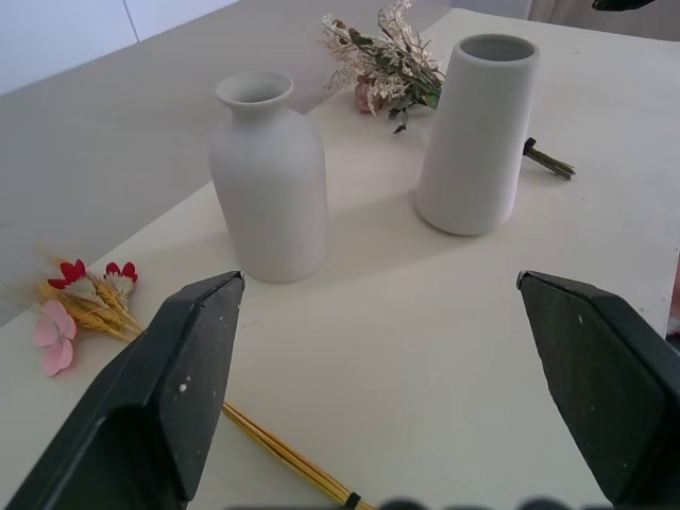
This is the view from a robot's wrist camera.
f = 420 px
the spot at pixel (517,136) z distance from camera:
289 millimeters
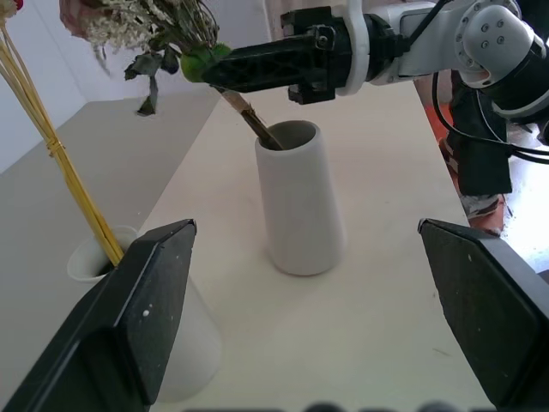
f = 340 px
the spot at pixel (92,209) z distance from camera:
215 millimeters
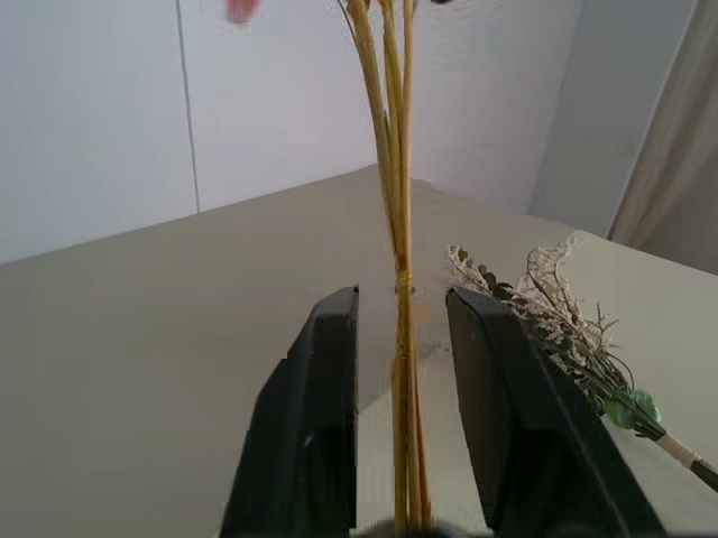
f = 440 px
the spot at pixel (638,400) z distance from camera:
305 millimeters
